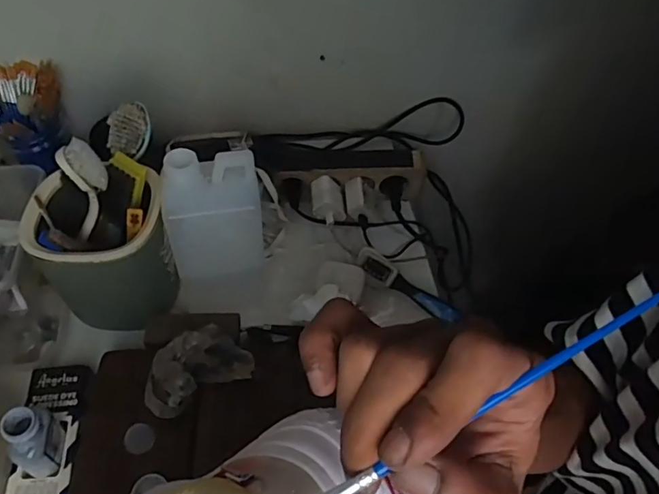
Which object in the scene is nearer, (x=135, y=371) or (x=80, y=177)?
(x=80, y=177)

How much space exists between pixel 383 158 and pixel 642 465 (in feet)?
1.489

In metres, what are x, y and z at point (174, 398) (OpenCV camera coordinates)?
(-0.140, 0.137, 0.465)

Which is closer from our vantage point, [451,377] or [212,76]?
[451,377]

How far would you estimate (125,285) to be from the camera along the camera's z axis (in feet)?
1.753

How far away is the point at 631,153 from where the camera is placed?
39.49 inches

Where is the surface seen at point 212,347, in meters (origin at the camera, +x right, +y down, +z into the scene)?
(-0.110, 0.095, 0.488)

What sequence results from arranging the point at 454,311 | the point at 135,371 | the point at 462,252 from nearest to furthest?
the point at 135,371 → the point at 454,311 → the point at 462,252

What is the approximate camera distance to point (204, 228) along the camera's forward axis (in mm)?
470

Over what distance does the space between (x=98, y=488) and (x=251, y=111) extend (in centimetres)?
54.8

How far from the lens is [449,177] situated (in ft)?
3.491

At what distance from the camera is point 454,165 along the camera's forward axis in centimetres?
105.3

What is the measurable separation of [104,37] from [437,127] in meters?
0.477

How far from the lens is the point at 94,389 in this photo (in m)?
0.490

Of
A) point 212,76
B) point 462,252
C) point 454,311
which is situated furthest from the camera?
point 462,252

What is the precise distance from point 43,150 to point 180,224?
0.316 metres

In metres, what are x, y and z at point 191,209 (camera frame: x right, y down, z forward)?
(-0.120, -0.033, 0.448)

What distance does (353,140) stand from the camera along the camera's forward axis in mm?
775

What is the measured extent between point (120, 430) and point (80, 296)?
146mm

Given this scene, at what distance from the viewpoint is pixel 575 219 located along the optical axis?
3.535 ft

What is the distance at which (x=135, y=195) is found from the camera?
19.00 inches

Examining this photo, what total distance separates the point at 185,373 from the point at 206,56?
1.457ft

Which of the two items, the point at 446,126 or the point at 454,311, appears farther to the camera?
the point at 446,126
